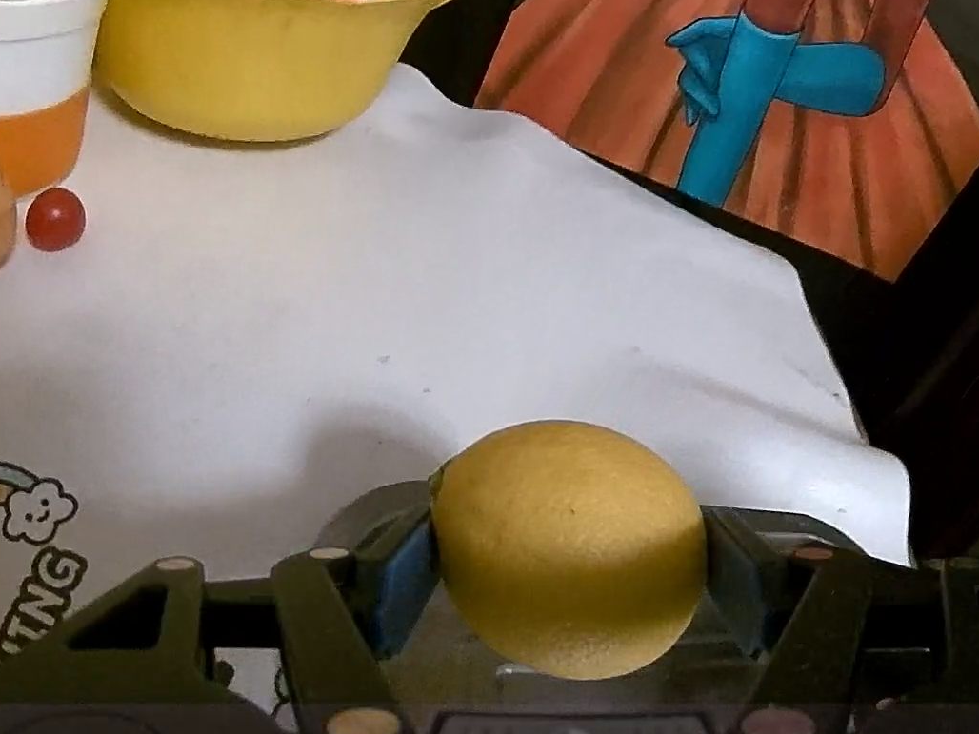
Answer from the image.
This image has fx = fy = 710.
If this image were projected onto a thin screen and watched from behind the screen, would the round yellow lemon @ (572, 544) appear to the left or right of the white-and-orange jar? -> Left.
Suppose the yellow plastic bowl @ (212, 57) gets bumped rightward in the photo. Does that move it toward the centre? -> Yes.
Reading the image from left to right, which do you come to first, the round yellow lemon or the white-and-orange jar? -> The white-and-orange jar.
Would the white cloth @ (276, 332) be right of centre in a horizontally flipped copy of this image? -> Yes.
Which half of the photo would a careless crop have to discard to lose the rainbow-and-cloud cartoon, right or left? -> Left.
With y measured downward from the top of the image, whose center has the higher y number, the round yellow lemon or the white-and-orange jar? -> The round yellow lemon.
